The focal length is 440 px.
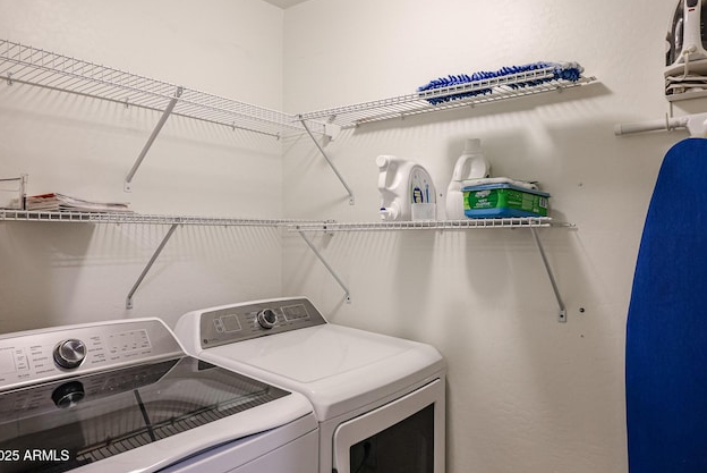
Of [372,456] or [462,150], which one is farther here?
[462,150]

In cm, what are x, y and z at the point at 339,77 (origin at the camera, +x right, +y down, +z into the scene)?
(-7, -76, 213)

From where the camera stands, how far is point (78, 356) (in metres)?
1.33

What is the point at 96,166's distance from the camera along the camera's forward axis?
5.32 feet

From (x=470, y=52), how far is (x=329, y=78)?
0.73 meters

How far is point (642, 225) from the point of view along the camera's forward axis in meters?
1.37

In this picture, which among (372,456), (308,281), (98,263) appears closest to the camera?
(372,456)

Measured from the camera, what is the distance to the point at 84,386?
1.26 m

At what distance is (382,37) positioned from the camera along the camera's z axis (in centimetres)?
197

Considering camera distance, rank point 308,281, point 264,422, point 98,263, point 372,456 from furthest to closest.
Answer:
point 308,281, point 98,263, point 372,456, point 264,422

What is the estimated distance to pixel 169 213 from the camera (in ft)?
6.07

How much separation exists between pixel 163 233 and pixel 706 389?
1895 millimetres

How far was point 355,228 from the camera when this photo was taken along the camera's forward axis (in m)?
1.80

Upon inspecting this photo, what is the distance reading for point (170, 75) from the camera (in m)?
1.86

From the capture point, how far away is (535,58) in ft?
5.16

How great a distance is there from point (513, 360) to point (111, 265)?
1.52 meters

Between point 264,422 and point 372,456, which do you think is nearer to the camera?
point 264,422

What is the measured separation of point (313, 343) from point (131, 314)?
2.35ft

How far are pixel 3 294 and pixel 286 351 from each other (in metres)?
0.92

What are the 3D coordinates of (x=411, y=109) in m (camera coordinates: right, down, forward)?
(0.24, -0.52, 1.84)

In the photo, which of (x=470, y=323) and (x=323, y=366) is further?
(x=470, y=323)

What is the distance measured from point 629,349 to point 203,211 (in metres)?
1.69

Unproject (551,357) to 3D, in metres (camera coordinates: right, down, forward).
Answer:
(0.67, 0.41, 1.52)
